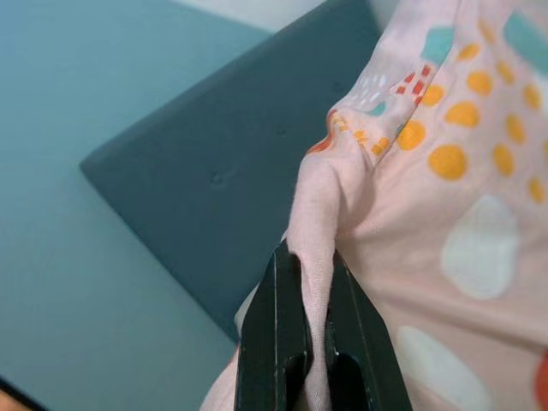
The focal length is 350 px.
pixel <520, 347> range from camera (mm) ... 108
pixel <354, 225> rearward offset from pixel <321, 353> (mm) ... 39
Euclidean pixel <485, 324>–pixel <253, 317> (mm) ... 81
camera proximity pixel <372, 150> vs pixel <253, 317> ... pixel <253, 317>
line length pixel <520, 347> to pixel <372, 150> (mm) ... 77
pixel <485, 324> depth (mm) ... 110
sensor-to-pixel <486, 199> distance (mm) ... 121
